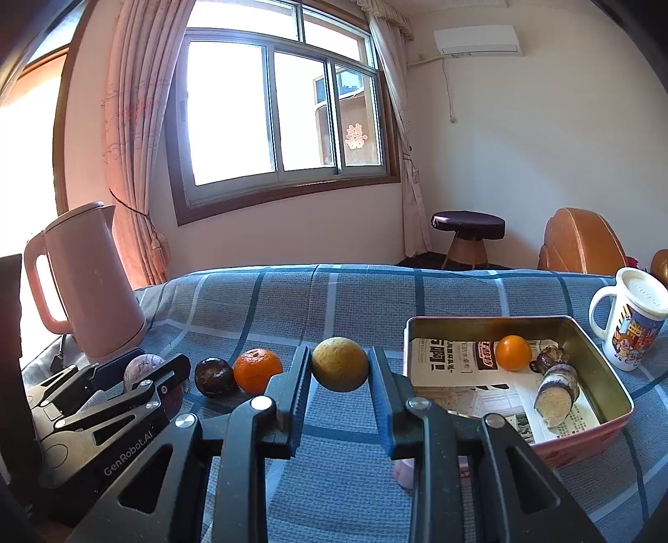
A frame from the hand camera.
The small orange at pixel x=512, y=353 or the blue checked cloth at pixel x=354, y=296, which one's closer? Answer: small orange
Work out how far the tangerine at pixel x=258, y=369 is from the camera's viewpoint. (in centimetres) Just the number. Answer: 22
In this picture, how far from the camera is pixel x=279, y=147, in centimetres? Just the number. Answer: 127
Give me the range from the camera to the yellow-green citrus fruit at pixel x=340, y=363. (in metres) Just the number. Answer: 0.11
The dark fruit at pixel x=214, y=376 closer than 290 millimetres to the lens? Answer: yes
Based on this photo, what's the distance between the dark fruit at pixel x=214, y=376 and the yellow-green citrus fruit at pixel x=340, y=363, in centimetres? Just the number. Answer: 17
